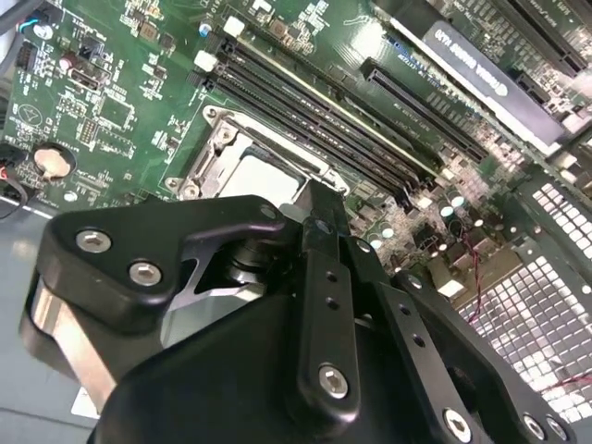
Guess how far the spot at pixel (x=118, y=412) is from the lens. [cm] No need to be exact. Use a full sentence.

The z-distance from the camera to the spot at pixel (x=118, y=412) is 5 cm.

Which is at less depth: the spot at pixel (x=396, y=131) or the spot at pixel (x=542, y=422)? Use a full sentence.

In this photo, of the spot at pixel (x=396, y=131) and the spot at pixel (x=542, y=422), the one closer to the camera is the spot at pixel (x=542, y=422).

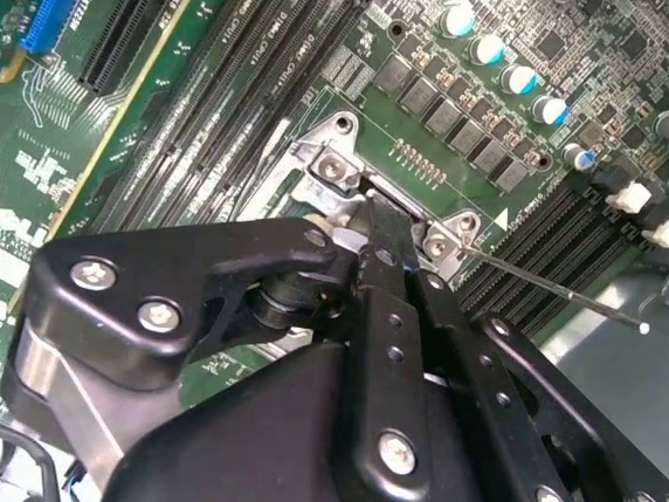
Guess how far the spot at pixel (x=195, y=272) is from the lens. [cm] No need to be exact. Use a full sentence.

The z-distance from the camera to the spot at pixel (x=195, y=272) is 8 cm.

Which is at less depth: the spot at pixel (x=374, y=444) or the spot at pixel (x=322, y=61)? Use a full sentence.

In this photo, of the spot at pixel (x=374, y=444) and the spot at pixel (x=322, y=61), the one closer to the camera is the spot at pixel (x=374, y=444).

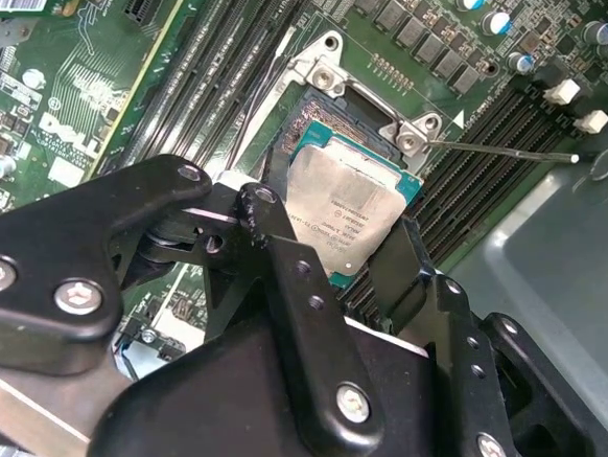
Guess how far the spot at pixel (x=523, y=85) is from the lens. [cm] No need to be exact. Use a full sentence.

The z-distance from the camera to the spot at pixel (x=523, y=85) is 17 cm.

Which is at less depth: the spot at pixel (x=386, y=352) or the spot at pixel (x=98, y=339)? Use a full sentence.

In this photo, of the spot at pixel (x=386, y=352) and the spot at pixel (x=98, y=339), the one closer to the camera is the spot at pixel (x=98, y=339).

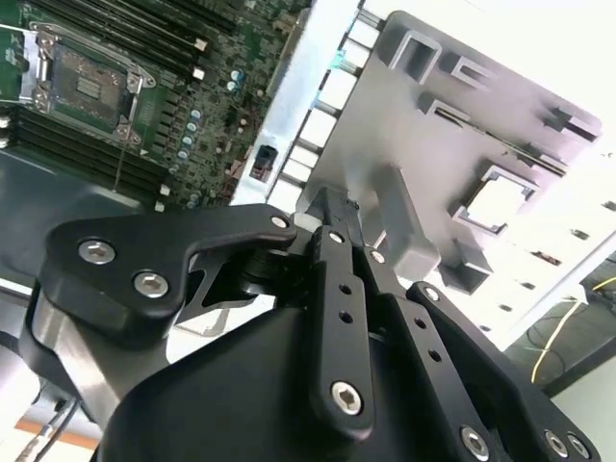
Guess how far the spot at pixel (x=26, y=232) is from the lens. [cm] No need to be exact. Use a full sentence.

The z-distance from the camera to the spot at pixel (x=26, y=232) is 29 cm.

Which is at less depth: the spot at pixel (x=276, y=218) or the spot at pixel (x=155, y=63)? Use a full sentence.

In this photo, of the spot at pixel (x=276, y=218) and the spot at pixel (x=155, y=63), the one closer to the camera is the spot at pixel (x=276, y=218).

